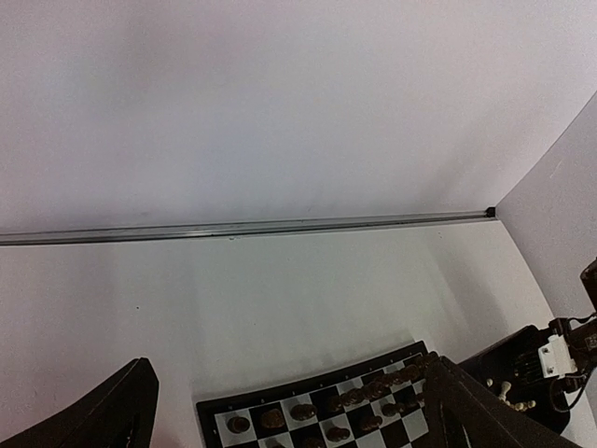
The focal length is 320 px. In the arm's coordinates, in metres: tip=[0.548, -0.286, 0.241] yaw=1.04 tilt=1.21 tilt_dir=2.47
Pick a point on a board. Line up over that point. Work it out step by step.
Board: pixel (403, 429)
Spot straight below the gripper: (212, 425)
Error right in the picture ≈ 0.204 m
Error up in the picture ≈ -0.006 m
Picture right, in the arm's axes = (cos(yaw), sin(yaw)) = (cos(1.04), sin(1.04)) = (0.506, 0.862)
Picture up, in the arm's axes = (-sin(yaw), cos(yaw)) = (-0.862, 0.506)
Move = error right × picture right + error up × picture up = 0.204 × (0.506, 0.862) + (-0.006) × (-0.862, 0.506) = (0.108, 0.173) m
New position = tip + move = (0.548, -0.286) + (0.108, 0.173) = (0.656, -0.113) m
Length of the move = √(0.108² + 0.173²) = 0.204 m
Lined up to begin with (within 0.02 m)? 0.204 ≥ 0.02, so no
